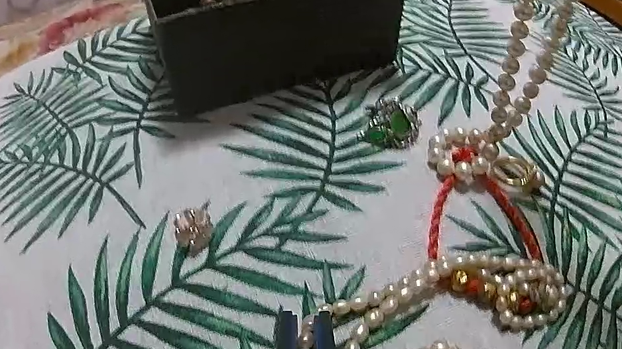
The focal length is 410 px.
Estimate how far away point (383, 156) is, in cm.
17.9
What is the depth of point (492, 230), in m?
0.155
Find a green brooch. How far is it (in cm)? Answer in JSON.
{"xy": [393, 126], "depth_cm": 18.3}
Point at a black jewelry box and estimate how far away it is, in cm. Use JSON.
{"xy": [274, 17], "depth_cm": 17.0}
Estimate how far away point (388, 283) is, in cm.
14.2
